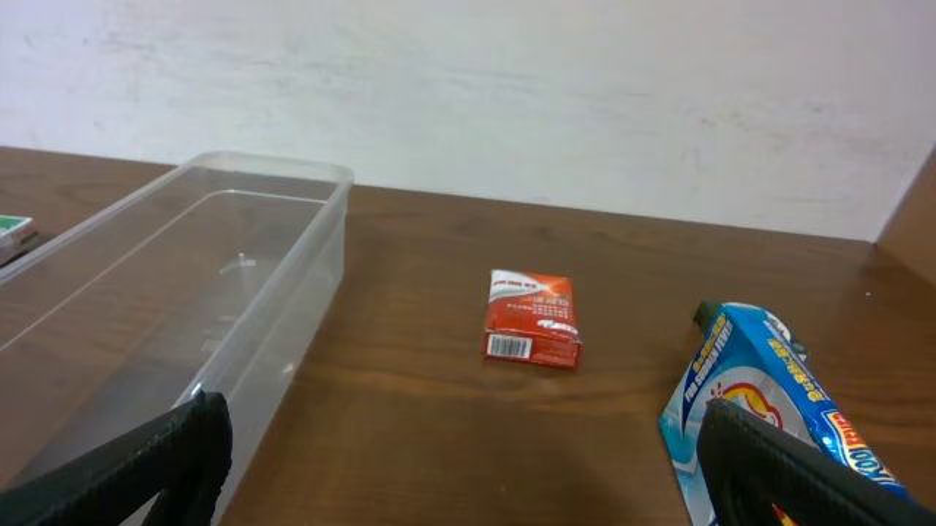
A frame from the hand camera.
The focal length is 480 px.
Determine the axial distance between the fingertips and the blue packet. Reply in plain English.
Something like 5.0 inches.
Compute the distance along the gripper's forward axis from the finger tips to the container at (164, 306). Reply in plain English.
9.2 inches.
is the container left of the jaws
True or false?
true
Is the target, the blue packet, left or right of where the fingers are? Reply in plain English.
Right, as far as I can tell.
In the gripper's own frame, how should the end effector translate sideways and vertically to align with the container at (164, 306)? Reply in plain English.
Move 8.9 inches to the left and 4.2 inches down.
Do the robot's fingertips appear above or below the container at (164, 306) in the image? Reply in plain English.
In the image, the robot's fingertips are below the container at (164, 306).
